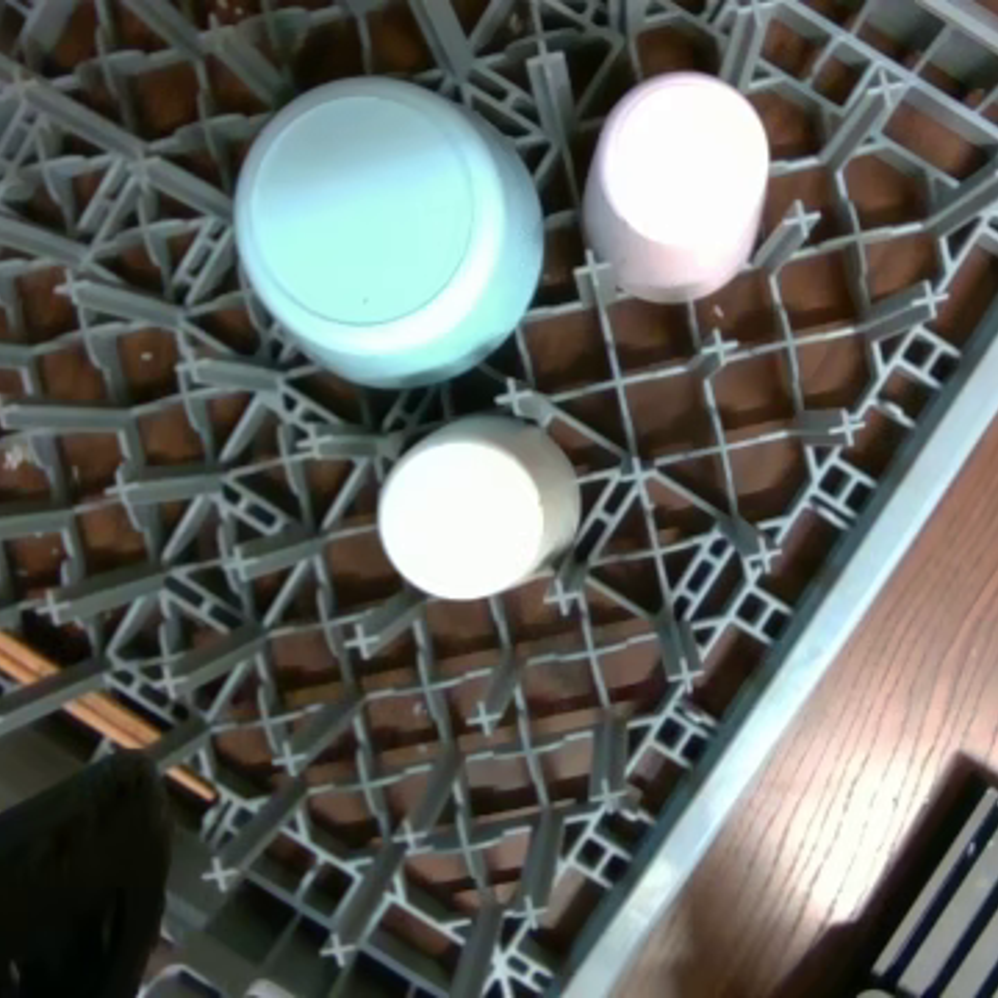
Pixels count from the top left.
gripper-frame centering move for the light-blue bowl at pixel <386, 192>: Left by 7.6 centimetres and up by 3.6 centimetres.
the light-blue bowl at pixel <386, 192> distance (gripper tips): 27.4 centimetres.
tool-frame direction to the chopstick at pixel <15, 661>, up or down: Down.
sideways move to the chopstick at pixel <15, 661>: Left by 27.1 centimetres.
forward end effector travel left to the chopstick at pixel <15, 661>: 27.0 centimetres.
